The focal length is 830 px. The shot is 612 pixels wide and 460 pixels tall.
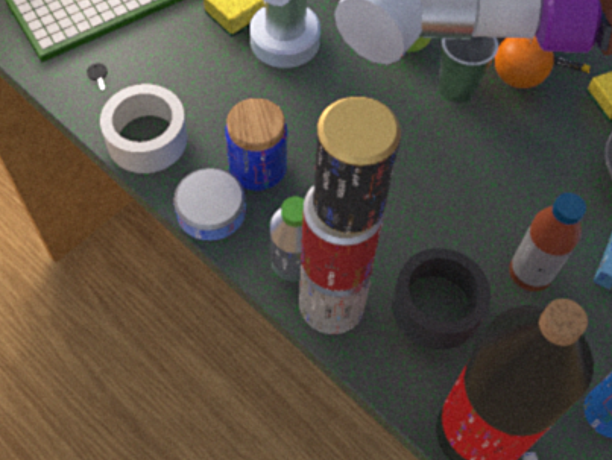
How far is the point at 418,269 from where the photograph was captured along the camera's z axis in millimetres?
942

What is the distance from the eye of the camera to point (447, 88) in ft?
3.541

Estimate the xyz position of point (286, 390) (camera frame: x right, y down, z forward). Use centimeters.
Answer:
(-4.4, 33.8, 177.4)

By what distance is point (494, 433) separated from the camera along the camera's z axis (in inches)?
29.41

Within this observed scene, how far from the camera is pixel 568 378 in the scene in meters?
0.653

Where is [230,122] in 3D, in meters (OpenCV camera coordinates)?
(-0.089, -0.125, 0.949)

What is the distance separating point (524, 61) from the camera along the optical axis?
105.8 centimetres

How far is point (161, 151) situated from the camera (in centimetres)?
100.2

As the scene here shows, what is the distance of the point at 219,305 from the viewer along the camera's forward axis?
6.103 ft

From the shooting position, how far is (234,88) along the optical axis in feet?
3.607

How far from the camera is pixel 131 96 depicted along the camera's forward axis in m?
1.031
